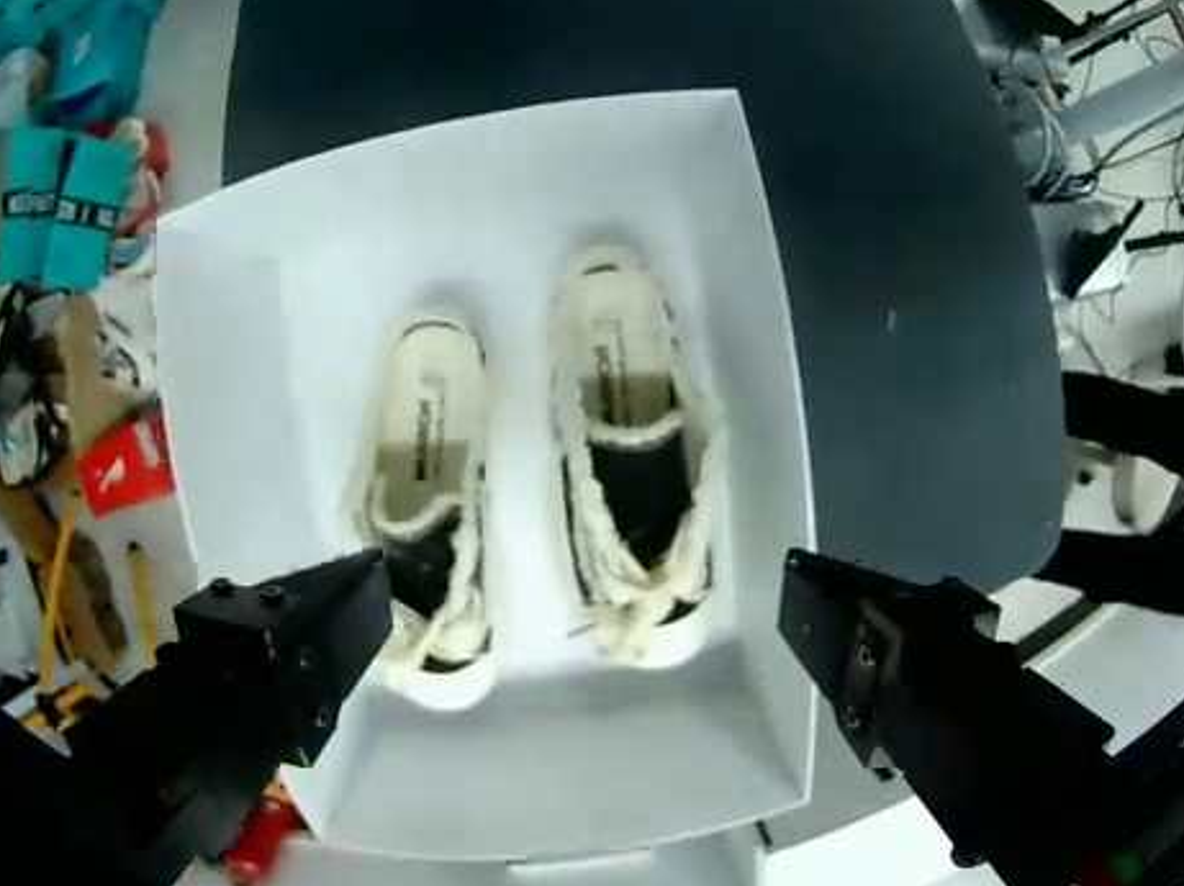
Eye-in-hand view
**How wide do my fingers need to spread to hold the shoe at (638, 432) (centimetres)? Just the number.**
8.0

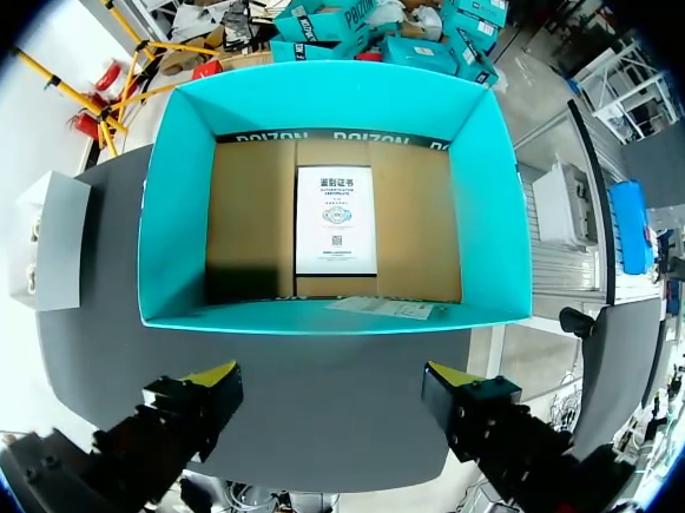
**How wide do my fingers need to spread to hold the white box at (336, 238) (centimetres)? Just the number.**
11.2

